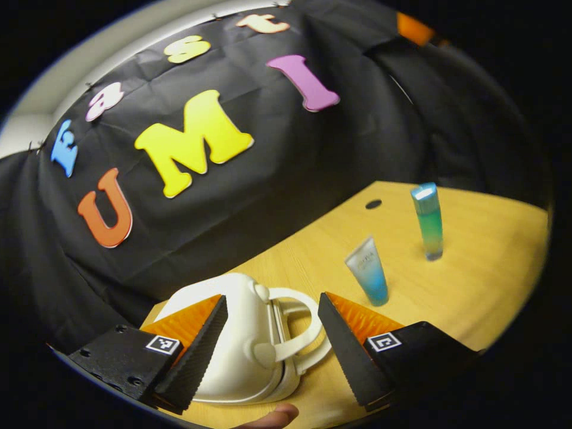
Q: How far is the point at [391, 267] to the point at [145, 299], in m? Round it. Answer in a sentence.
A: The distance of the point at [391, 267] from the point at [145, 299] is about 0.86 metres.
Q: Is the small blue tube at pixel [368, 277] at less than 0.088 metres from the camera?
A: Nope
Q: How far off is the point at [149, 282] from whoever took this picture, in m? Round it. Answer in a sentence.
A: The distance between the lens and the point at [149, 282] is 0.54 metres.
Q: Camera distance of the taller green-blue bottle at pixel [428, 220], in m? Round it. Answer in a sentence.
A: From where the picture was taken, the taller green-blue bottle at pixel [428, 220] is about 0.22 metres away.
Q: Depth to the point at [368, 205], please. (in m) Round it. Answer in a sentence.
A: From where the picture was taken, the point at [368, 205] is about 0.54 metres away.
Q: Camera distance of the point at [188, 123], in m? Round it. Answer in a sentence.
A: The estimated depth of the point at [188, 123] from the camera is 0.48 metres.
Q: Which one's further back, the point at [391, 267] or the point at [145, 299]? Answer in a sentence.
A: Comparing the point at [145, 299] and the point at [391, 267], the more distant object is the point at [145, 299].
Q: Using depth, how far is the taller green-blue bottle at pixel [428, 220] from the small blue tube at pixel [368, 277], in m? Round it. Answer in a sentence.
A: As the crow flies, the taller green-blue bottle at pixel [428, 220] to the small blue tube at pixel [368, 277] is 0.13 metres.
